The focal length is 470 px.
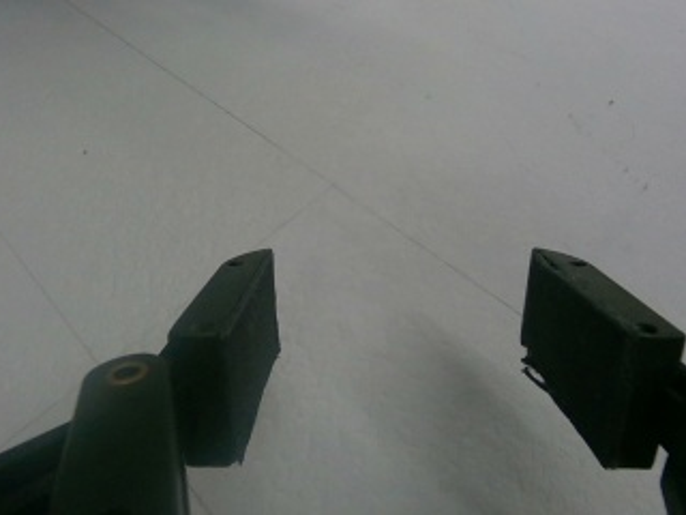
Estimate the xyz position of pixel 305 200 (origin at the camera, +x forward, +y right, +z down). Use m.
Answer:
(0.166, -0.013, -0.020)

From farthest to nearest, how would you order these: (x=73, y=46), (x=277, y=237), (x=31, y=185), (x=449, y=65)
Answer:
(x=73, y=46)
(x=449, y=65)
(x=31, y=185)
(x=277, y=237)

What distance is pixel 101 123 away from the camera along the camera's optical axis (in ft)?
0.65

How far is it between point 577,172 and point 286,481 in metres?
0.14

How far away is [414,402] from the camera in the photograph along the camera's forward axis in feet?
0.41

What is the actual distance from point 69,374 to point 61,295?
2.9 cm

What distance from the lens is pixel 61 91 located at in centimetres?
21.3

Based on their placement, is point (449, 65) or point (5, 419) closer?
point (5, 419)

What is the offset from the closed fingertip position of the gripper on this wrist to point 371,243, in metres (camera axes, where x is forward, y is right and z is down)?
(0.042, -0.003, -0.011)

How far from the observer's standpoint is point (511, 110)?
0.19 m

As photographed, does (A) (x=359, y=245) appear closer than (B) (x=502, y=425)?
No

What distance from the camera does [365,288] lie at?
145 millimetres

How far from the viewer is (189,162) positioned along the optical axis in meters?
0.18

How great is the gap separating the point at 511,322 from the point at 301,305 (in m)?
0.06

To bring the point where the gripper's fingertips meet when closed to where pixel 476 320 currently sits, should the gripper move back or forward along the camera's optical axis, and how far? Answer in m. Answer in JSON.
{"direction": "forward", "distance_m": 0.024}

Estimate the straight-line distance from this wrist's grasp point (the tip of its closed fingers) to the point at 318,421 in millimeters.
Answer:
43

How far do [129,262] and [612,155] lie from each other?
0.18m

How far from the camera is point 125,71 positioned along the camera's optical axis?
21.8 cm

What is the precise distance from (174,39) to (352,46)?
0.288 feet

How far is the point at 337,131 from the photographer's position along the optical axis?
0.18 m

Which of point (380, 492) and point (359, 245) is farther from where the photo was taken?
point (359, 245)

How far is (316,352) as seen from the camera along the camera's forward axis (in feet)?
0.44

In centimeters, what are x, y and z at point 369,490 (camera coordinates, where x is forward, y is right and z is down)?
(11.4, 0.7, 5.7)

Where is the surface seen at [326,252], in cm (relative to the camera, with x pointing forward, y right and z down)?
(15.3, -0.5, -0.2)

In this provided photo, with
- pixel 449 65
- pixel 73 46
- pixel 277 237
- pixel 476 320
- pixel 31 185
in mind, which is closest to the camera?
pixel 476 320

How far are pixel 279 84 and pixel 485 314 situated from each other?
0.13m

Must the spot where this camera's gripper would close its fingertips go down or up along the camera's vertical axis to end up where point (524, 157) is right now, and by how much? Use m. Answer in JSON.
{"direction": "up", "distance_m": 0.044}
